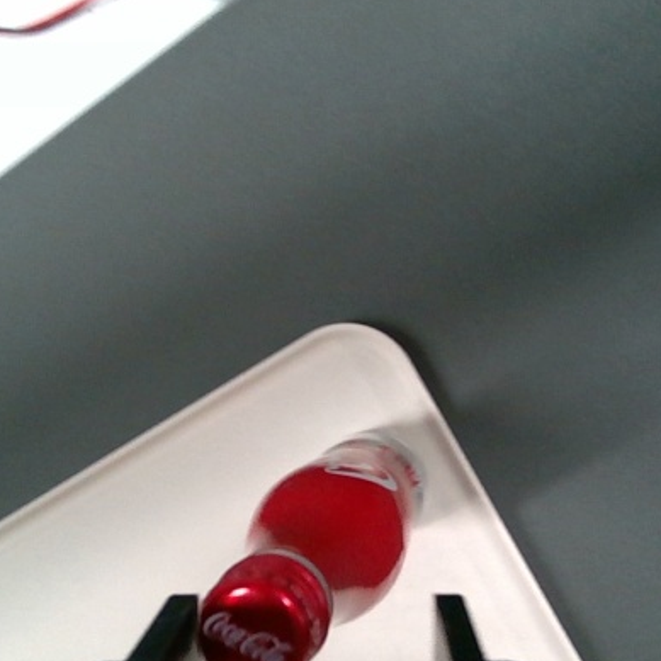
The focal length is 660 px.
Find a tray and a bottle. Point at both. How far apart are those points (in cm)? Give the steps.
Tray: at (53, 593), depth: about 35.1 cm
Bottle: at (328, 534), depth: about 17.6 cm
Offset in the image plane: about 16.8 cm
Depth offset = 35.1 - 17.6 = 17.5 cm
Total distance = sqrt(offset in the image plane^2 + depth offset^2) = sqrt(16.8^2 + 17.5^2) = 24.3 cm
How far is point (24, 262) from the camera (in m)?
0.346
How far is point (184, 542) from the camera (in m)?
0.338
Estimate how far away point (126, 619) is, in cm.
34.5
